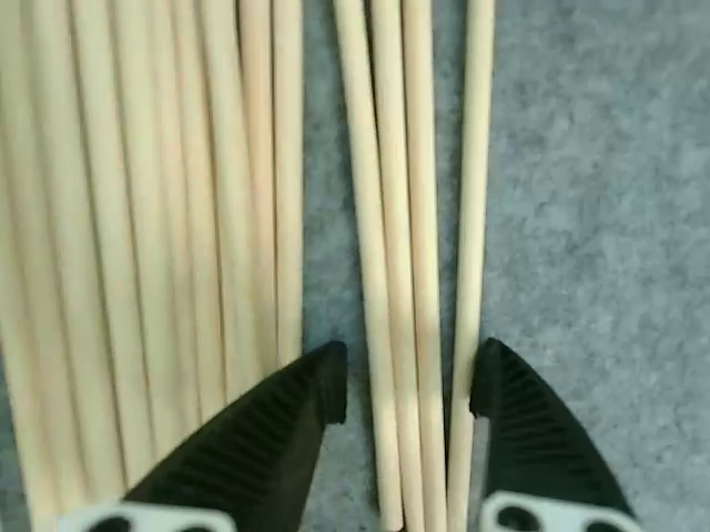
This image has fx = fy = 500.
<question>The point at (9, 33) further away than the point at (173, 385)? Return a boolean.</question>
<answer>False</answer>
<question>The point at (537, 317) further away than the point at (92, 130)? Return a boolean.</question>
<answer>True</answer>
<question>Guess how far the point at (354, 92) is from the lens. Report lengths in m.</question>
<answer>The camera is separated from the point at (354, 92) by 0.125 meters.</answer>
<question>Distance from the point at (63, 32) to the point at (92, 130) (m)?</question>
<answer>The point at (92, 130) and the point at (63, 32) sit about 0.023 meters from each other.</answer>
<question>The point at (24, 277) is how far from the camera (m)?</question>
<answer>In camera coordinates, the point at (24, 277) has a depth of 0.132 meters.</answer>
<question>From the camera, how far is the point at (63, 32) (m)?</question>
<answer>The distance from the camera to the point at (63, 32) comes out to 0.118 meters.</answer>
